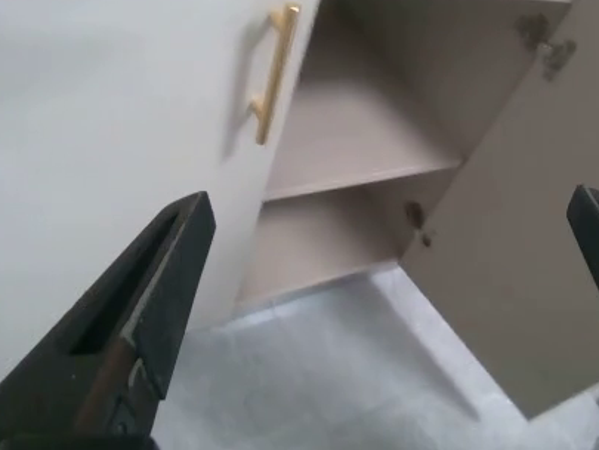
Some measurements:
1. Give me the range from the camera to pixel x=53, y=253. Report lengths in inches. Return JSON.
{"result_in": 21.2}
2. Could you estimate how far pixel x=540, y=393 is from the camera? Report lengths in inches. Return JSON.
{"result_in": 32.0}
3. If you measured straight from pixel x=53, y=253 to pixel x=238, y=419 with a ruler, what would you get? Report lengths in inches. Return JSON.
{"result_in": 18.8}
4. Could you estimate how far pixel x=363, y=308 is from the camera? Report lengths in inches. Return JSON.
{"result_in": 41.7}
